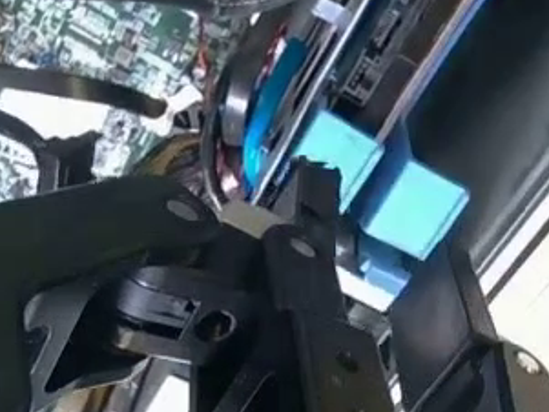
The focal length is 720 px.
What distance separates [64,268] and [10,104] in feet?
0.906

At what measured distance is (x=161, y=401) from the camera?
0.237 meters

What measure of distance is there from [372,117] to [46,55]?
190 millimetres

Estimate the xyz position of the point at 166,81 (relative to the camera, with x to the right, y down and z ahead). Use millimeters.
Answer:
(-48, -56, 339)

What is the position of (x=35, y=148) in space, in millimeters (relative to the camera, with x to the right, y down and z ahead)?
(-54, -13, 174)

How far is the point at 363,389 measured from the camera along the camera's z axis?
0.084 metres

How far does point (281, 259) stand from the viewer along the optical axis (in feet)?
0.373

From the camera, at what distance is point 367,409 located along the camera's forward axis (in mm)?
81

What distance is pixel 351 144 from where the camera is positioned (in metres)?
0.203

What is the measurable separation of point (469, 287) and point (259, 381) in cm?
5.6

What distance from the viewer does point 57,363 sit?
0.095 meters

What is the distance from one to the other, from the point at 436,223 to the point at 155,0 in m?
0.097

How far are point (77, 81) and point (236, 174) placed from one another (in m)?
0.071

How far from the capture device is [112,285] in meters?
0.098

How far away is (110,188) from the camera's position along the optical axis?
0.342 feet

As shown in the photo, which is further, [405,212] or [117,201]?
[405,212]

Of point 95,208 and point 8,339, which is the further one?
point 95,208

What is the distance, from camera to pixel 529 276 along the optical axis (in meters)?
0.393

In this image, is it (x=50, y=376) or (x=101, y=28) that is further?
(x=101, y=28)

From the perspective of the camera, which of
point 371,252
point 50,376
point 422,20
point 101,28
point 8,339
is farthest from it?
point 101,28

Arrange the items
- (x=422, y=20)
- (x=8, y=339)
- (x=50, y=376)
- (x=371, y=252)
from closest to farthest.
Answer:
(x=8, y=339), (x=50, y=376), (x=422, y=20), (x=371, y=252)

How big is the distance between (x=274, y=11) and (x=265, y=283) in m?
0.139

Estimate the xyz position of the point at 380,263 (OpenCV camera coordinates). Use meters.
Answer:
(0.032, 0.017, 0.216)
